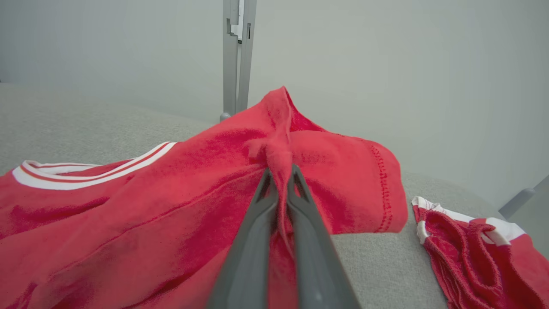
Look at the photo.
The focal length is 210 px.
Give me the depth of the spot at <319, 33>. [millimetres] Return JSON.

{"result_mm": 508}

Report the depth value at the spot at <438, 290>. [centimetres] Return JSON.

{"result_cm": 19.8}

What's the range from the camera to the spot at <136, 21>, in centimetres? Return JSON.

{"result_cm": 57.1}

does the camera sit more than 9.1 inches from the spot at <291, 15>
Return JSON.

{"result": true}

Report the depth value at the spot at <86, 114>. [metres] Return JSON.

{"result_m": 0.336}

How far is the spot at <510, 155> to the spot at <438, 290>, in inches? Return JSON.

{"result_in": 26.8}

